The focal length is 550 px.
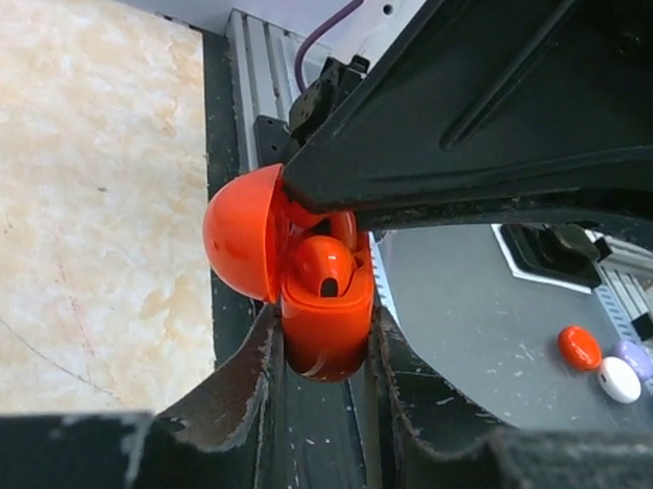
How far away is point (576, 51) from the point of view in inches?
4.84

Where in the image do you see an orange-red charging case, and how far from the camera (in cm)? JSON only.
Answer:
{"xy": [323, 323], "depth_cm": 11.2}

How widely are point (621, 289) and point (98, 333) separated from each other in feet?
2.168

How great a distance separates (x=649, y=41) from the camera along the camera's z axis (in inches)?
4.55

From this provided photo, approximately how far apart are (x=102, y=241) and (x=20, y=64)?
19.2 cm

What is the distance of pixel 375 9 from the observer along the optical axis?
398mm

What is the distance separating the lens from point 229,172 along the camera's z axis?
52.9cm

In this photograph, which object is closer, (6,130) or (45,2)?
(6,130)

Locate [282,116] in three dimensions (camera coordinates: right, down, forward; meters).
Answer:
(-0.048, -0.140, 0.604)

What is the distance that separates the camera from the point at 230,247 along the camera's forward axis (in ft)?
0.367

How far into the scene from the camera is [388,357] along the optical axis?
0.104m

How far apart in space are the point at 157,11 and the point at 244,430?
71.4 centimetres

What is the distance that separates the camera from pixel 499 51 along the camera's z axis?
12.4 centimetres

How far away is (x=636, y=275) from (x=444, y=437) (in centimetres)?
85.8

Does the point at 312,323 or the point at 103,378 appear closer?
the point at 312,323

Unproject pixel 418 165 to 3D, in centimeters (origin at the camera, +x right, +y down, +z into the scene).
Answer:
(2.0, -1.7, 12.1)

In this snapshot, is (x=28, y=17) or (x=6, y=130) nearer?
(x=6, y=130)

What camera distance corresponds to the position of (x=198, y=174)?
1.597 ft
